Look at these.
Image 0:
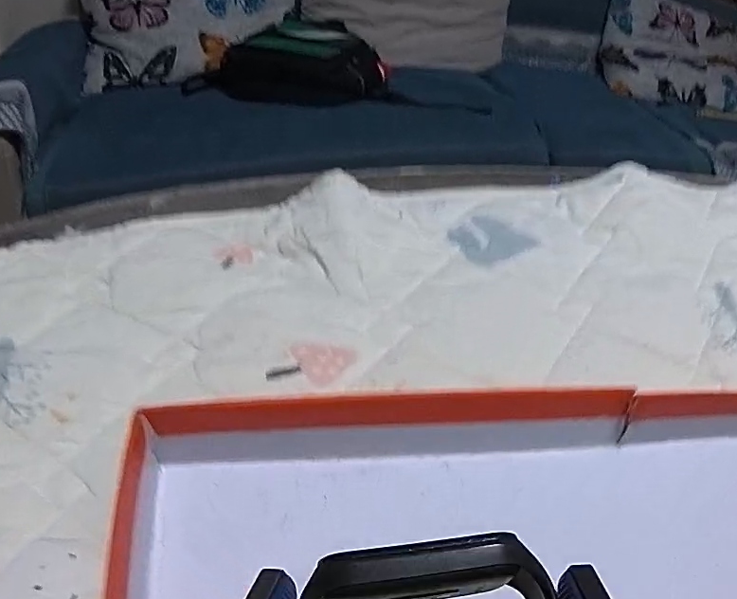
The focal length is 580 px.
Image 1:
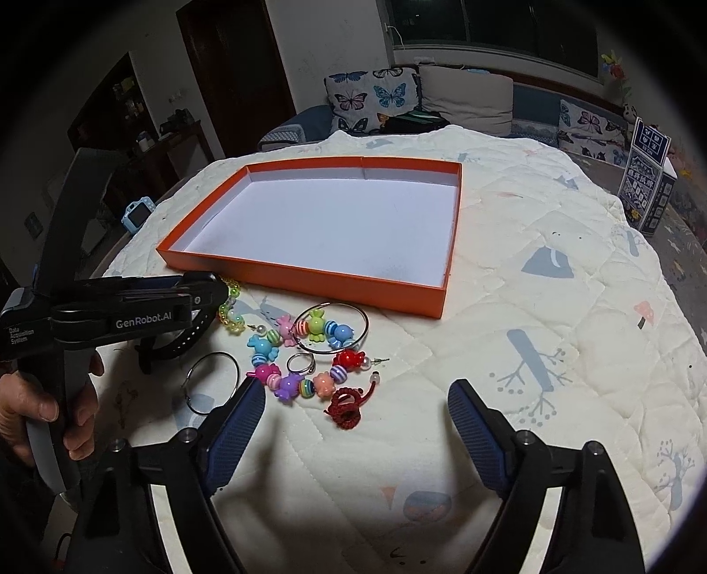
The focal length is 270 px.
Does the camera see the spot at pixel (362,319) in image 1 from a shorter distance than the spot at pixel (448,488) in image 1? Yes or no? no
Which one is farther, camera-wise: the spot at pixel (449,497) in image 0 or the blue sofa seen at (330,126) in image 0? blue sofa seen at (330,126) in image 0
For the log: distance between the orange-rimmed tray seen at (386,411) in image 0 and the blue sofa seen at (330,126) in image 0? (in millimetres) 1111
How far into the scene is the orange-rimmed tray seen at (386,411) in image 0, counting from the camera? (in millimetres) 198
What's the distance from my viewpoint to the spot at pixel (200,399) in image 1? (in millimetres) 156
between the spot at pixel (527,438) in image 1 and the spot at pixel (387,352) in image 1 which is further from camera spot at pixel (387,352) in image 1
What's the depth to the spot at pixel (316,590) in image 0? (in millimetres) 103
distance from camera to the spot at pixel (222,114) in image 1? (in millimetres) 1812
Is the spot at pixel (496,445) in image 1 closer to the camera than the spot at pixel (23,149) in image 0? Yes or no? yes
